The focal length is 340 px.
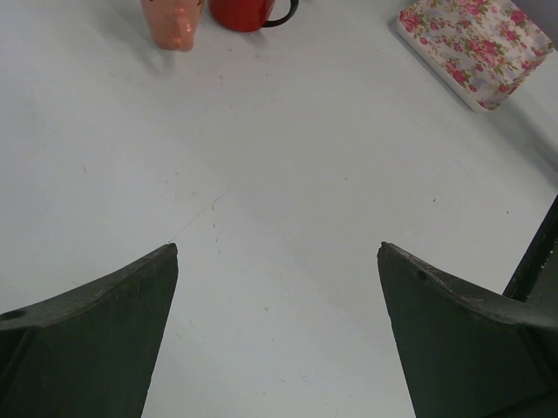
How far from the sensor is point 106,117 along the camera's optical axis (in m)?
0.354

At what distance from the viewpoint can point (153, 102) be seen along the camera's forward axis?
37.5cm

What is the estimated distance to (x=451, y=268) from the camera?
410mm

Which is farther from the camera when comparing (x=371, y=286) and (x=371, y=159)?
(x=371, y=159)

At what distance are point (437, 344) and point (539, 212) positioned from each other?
518 millimetres

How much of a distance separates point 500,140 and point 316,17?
33.8 cm

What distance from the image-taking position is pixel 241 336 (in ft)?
1.038

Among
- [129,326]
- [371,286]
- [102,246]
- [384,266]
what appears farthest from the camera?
[371,286]

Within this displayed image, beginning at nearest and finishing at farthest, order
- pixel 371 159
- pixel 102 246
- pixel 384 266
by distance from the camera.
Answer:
1. pixel 384 266
2. pixel 102 246
3. pixel 371 159

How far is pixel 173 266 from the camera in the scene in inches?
5.73

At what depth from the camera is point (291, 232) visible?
0.368 meters

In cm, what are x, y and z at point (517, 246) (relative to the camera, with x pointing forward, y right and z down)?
(45.5, 31.7, 4.7)

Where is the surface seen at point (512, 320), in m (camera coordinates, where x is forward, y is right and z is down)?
(0.066, 0.045, 0.021)

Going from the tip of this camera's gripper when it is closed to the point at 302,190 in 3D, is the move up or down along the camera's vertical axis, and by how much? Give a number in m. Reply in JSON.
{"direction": "up", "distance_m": 0.042}

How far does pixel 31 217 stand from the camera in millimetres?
301

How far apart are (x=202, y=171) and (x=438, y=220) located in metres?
0.297

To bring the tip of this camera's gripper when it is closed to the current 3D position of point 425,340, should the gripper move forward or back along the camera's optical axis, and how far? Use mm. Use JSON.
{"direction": "back", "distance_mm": 48}

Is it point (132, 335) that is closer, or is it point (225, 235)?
point (132, 335)

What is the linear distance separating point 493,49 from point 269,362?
645 mm

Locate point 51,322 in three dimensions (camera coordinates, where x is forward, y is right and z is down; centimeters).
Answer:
(6.9, -4.7, 2.3)

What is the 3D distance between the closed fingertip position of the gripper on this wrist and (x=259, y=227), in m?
0.211

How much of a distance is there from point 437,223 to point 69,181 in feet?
1.361

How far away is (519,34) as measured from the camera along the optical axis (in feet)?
2.114

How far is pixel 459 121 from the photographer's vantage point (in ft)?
1.670

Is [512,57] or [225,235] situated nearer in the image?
[225,235]

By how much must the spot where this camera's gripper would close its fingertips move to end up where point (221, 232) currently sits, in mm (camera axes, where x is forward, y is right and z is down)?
(196, -60, 4)
